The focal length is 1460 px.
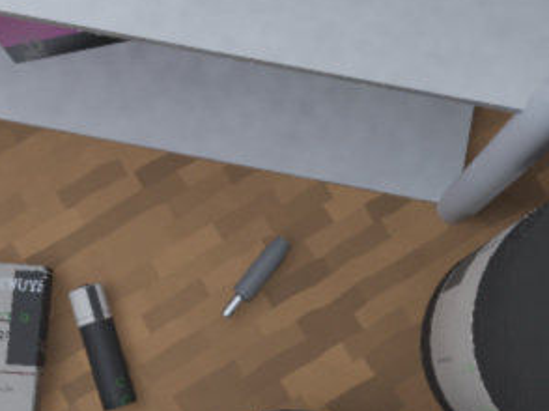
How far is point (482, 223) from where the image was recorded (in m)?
0.610

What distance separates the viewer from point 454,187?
1.811 feet

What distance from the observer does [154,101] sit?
0.609 meters

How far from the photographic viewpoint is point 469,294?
0.467 m

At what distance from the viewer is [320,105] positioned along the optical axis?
60.9cm

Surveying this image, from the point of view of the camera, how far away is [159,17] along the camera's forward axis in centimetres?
40.4

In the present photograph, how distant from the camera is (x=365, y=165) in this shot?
0.606 m

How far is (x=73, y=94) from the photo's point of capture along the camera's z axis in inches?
23.99
